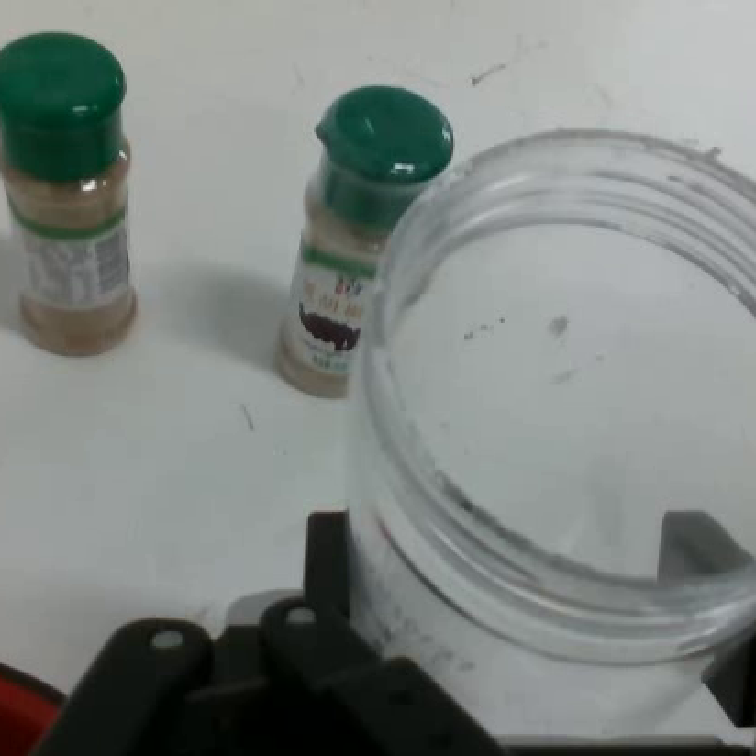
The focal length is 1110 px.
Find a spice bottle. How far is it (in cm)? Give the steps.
Pixel: (52, 87)
Edges: (8, 198), (125, 189)
Apparent size = sqrt((125 - 8)^2 + (198 - 189)^2) = 117 px
Physical size ≈ 3.3 cm
Distance = focal length * physical size / apparent size = 1110 * 3.3 / 117 = 31.3 cm
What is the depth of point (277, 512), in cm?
34.7
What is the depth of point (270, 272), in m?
0.403
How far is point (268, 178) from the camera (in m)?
0.430
